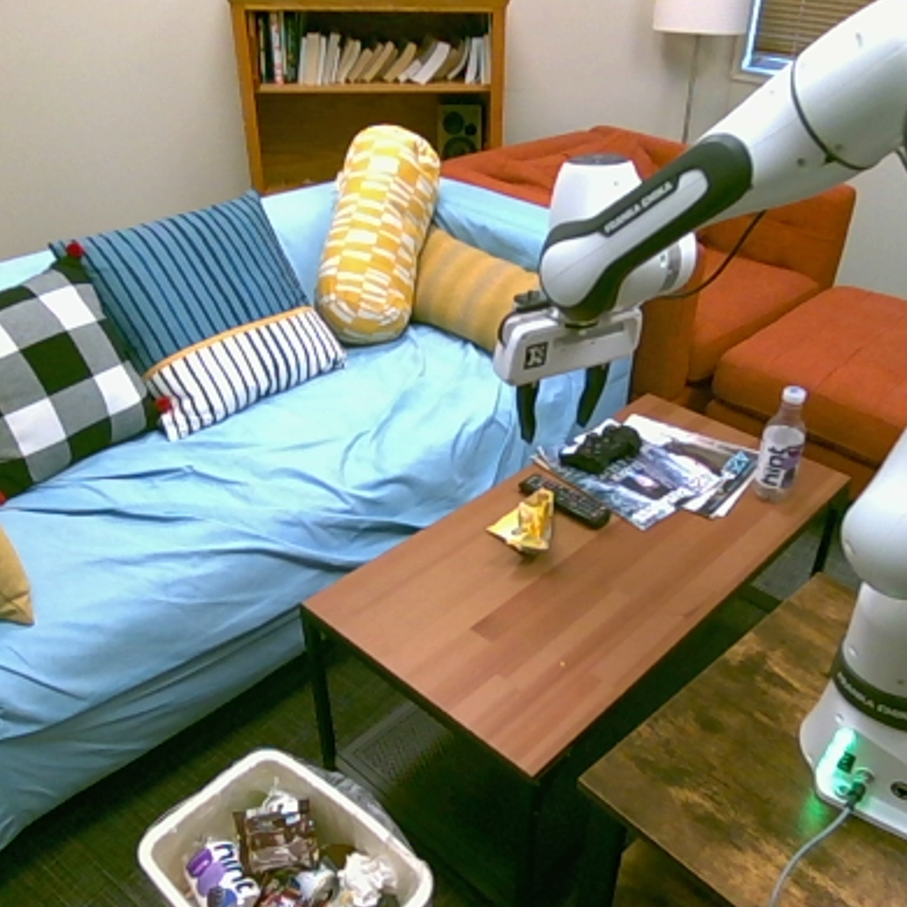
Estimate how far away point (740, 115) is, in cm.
76.4
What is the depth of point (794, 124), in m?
0.74
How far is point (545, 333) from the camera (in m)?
1.05
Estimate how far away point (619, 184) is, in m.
0.95
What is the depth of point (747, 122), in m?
0.76
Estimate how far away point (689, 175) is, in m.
0.78
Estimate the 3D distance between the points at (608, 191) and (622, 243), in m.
0.14
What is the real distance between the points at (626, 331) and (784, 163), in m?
0.39
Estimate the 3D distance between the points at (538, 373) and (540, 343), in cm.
3.8
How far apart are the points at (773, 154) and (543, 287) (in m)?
0.25
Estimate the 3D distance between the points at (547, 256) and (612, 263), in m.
0.07
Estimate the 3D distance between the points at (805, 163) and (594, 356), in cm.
40.6
